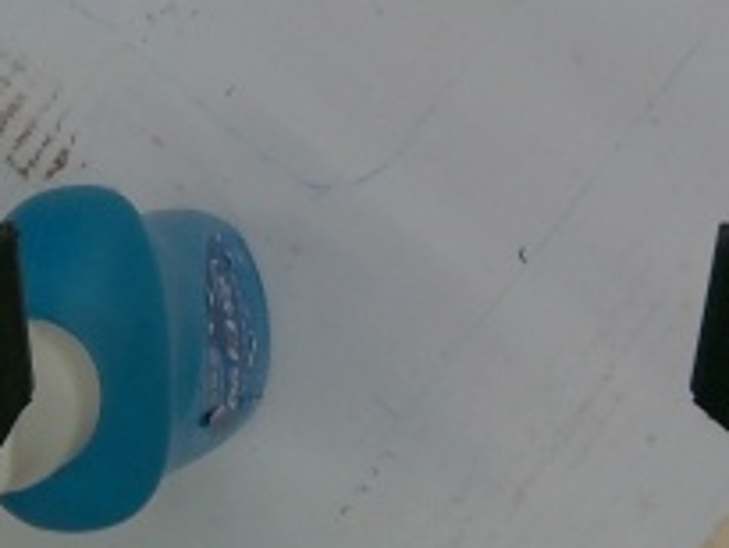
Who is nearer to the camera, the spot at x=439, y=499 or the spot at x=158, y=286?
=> the spot at x=158, y=286
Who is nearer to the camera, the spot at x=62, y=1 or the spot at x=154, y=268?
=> the spot at x=154, y=268
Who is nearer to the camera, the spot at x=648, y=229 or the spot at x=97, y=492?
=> the spot at x=97, y=492
